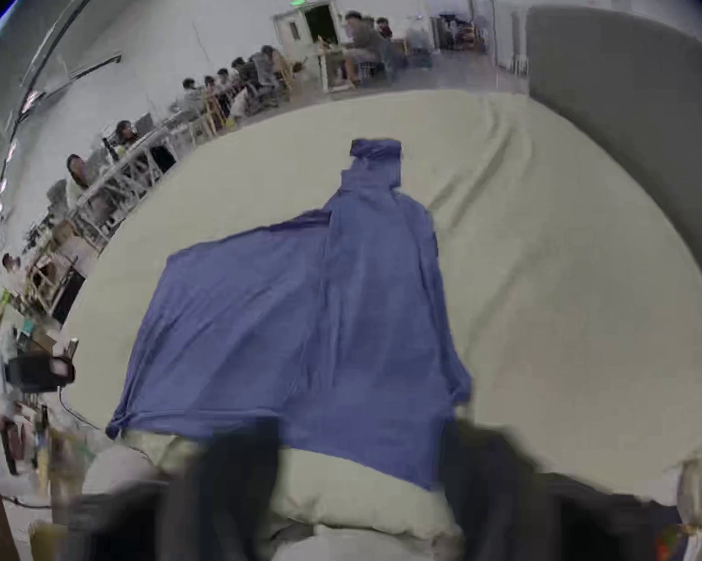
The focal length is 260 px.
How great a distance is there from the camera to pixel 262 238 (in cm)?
47.4

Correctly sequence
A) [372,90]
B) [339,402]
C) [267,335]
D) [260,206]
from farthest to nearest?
[372,90]
[260,206]
[267,335]
[339,402]

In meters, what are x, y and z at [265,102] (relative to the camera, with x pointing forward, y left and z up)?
(3.826, 1.531, 3.249)

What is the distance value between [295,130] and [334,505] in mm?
1082

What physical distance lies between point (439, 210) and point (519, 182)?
201 millimetres

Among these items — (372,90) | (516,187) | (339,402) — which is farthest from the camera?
(372,90)

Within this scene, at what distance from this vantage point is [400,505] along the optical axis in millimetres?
173

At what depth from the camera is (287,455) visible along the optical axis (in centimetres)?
22.9

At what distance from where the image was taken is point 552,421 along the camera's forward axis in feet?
0.617

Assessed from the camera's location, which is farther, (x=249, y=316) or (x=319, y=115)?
(x=319, y=115)

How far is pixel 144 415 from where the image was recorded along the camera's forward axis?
0.943 ft

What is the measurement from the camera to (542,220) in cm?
35.4

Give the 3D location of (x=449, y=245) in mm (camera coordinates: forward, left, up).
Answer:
(361, -144, 53)

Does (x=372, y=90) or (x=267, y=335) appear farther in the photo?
(x=372, y=90)

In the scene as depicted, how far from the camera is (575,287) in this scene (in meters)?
0.271

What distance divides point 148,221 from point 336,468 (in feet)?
3.408

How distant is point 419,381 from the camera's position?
24.8 centimetres

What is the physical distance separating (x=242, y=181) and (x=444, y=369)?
2.347ft

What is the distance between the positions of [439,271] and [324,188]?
0.327 meters

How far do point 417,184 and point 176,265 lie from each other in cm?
55.5

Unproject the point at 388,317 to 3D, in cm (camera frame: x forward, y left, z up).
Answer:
(30.2, -4.5, -4.4)

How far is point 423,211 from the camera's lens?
15.88 inches

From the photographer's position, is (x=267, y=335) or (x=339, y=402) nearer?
(x=339, y=402)
